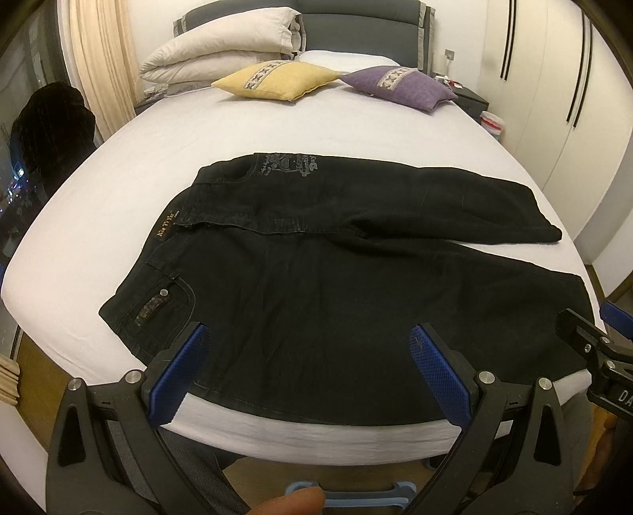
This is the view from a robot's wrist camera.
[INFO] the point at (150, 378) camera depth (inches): 2.6
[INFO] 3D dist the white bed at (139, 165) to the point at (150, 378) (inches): 30.1
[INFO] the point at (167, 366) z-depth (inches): 2.9
